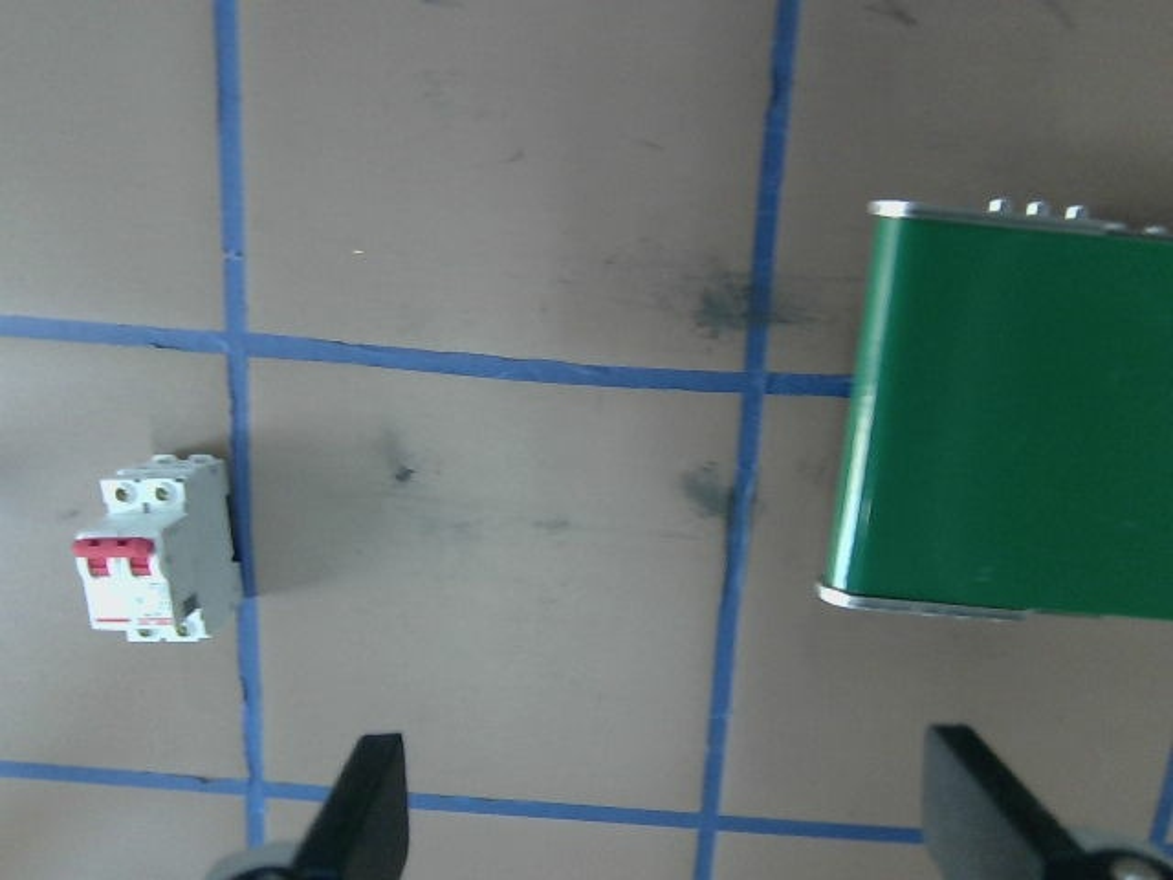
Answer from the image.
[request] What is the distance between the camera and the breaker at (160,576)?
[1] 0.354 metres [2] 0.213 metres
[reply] [1]
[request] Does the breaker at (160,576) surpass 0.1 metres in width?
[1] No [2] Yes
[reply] [1]
